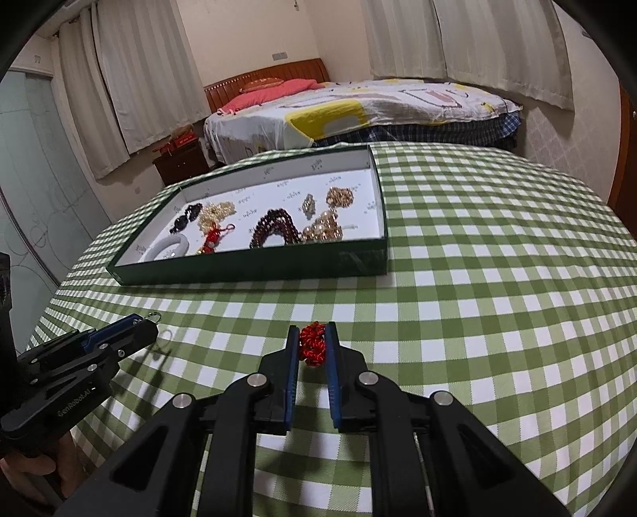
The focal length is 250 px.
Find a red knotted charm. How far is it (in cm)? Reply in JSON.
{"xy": [313, 336], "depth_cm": 12.2}
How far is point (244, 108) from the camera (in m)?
1.632
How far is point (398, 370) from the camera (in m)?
0.124
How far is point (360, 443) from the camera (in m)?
0.100
